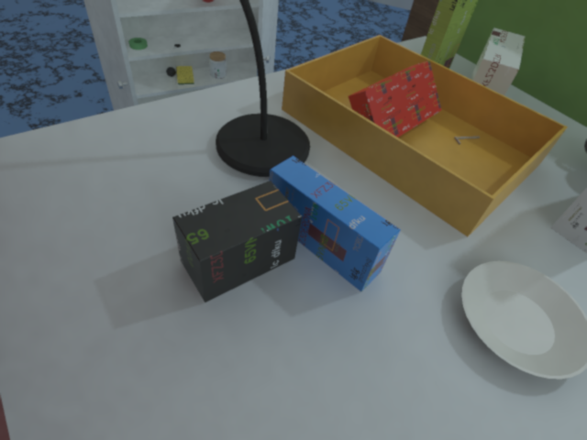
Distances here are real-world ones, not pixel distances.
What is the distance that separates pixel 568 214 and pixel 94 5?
4.601 feet

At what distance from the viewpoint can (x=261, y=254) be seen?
0.436 meters

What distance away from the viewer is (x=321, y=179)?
0.467 metres

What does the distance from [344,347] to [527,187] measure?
429mm

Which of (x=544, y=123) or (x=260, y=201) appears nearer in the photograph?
(x=260, y=201)

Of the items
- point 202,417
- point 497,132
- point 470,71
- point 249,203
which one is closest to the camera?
point 202,417

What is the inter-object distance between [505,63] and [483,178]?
0.240 metres

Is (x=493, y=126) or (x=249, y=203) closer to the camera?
(x=249, y=203)

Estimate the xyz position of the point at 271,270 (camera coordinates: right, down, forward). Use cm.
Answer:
(-2.7, 6.1, 47.4)

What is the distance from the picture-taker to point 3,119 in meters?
1.757

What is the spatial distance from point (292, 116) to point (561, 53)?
0.634 metres

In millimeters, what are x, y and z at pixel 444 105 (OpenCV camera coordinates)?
(289, -218, 753)

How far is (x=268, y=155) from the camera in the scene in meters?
0.590

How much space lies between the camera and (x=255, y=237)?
0.406 meters

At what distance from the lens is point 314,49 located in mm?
2541

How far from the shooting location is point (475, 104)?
2.326 feet

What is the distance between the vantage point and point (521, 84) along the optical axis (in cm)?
95.0

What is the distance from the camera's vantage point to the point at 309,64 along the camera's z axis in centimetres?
68.0

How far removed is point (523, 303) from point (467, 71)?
2.007ft

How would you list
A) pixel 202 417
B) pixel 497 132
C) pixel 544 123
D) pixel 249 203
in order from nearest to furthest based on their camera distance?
pixel 202 417 < pixel 249 203 < pixel 544 123 < pixel 497 132

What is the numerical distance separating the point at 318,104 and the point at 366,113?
7.9cm

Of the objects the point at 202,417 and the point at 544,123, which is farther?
the point at 544,123

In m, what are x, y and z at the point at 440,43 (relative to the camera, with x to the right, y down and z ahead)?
(0.289, -0.347, 0.773)
